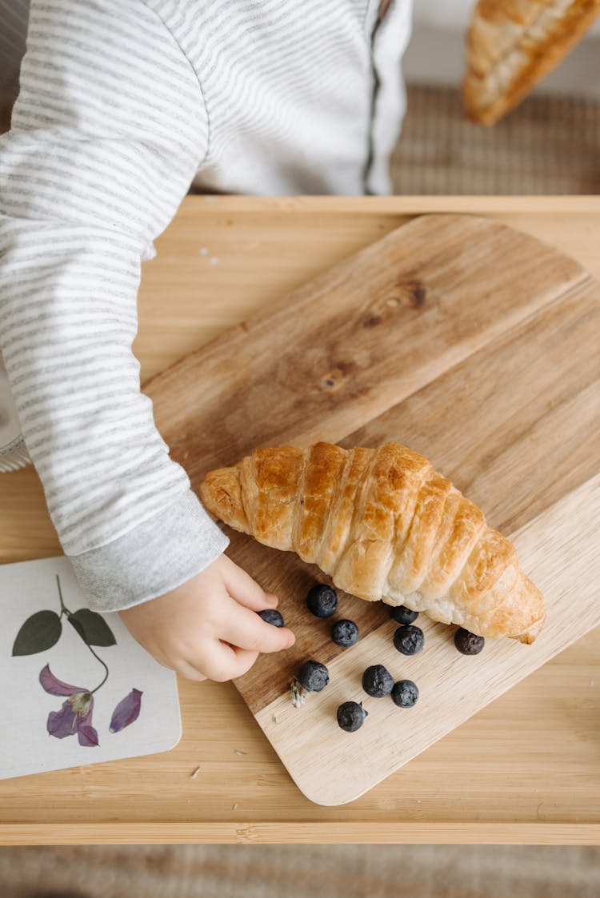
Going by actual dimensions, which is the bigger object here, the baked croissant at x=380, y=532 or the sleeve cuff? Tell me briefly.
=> The baked croissant, I'd say.
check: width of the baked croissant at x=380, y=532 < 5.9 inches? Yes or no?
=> Yes
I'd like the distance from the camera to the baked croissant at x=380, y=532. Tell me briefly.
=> The camera is 17.9 inches from the baked croissant at x=380, y=532.
